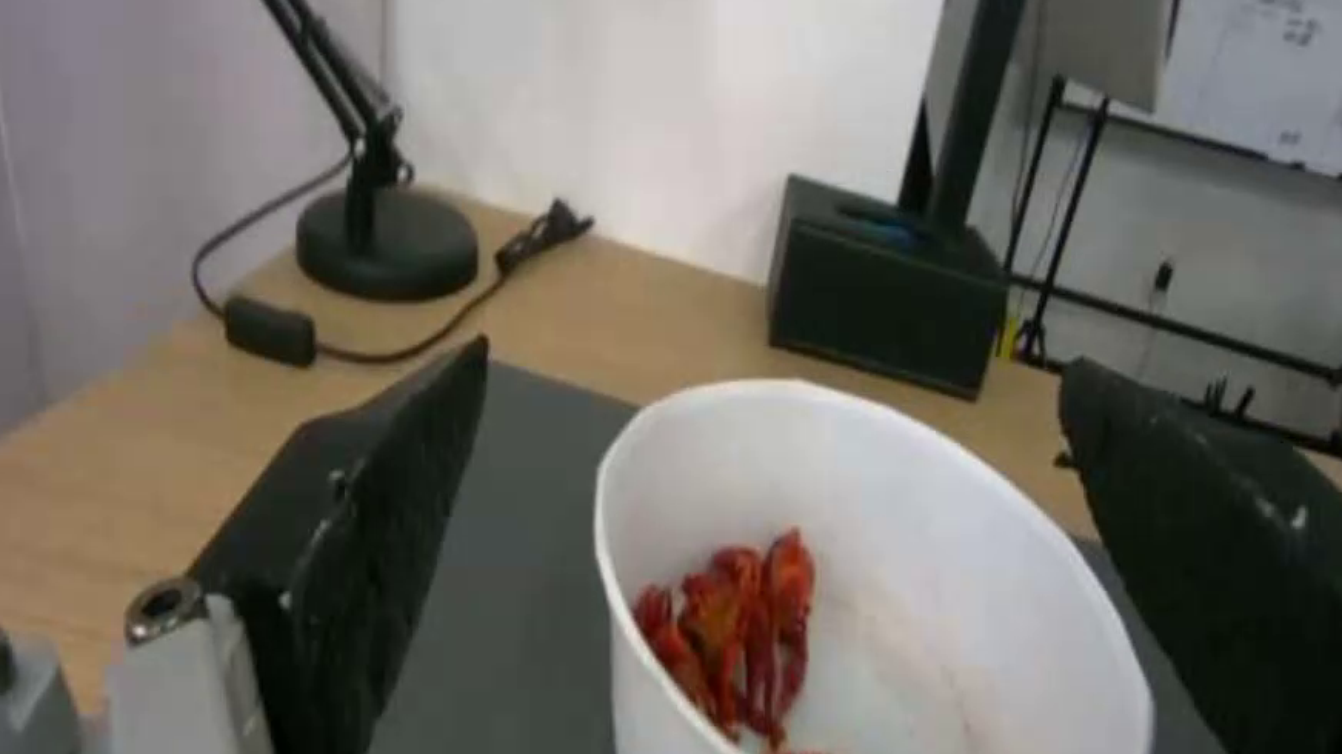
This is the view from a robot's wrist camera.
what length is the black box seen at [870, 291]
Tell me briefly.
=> I'd guess 20.7 centimetres.
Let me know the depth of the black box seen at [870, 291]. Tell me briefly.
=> Estimated at 66.2 centimetres.
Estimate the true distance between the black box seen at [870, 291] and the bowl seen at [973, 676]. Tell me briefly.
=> Best guess: 33.4 centimetres.
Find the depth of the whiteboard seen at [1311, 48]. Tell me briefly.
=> It's roughly 251.2 centimetres from the lens.
